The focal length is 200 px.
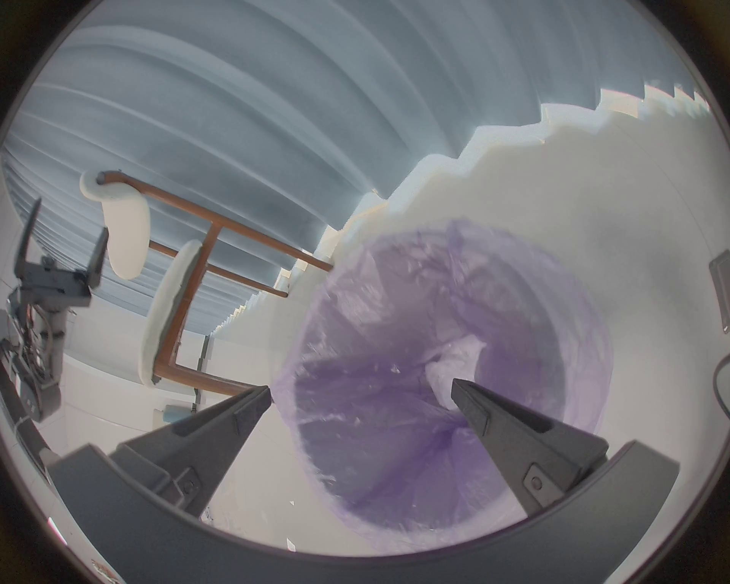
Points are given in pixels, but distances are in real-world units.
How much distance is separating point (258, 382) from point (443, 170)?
1.10 metres

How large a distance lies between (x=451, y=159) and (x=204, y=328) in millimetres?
2997

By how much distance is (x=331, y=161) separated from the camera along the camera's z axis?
0.48 metres

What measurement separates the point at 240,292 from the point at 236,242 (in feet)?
1.88

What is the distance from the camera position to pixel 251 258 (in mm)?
793

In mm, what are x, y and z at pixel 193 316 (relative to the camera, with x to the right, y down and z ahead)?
(-1809, 254, 1698)

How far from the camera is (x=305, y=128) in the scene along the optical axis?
33.8cm

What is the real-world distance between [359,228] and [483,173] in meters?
0.39

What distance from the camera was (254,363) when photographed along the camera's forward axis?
0.92 meters

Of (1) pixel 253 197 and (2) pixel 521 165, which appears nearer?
(2) pixel 521 165

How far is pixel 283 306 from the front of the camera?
2.761 ft

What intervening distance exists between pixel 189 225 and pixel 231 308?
1036 millimetres

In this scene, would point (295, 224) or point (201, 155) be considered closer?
point (201, 155)

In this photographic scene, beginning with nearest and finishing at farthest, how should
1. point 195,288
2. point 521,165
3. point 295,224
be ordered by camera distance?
point 521,165 < point 195,288 < point 295,224

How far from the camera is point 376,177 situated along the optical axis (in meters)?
0.46

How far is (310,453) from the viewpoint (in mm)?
150

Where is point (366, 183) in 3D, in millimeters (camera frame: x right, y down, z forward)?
(9, -287, 480)

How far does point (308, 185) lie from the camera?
19.95 inches

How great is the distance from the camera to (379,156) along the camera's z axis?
42.6 cm

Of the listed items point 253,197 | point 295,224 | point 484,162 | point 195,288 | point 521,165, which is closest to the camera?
point 521,165

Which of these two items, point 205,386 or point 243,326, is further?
point 243,326

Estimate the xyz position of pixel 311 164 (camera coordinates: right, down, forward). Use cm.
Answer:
(-14.3, -35.4, 47.8)

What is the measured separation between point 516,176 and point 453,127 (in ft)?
0.57
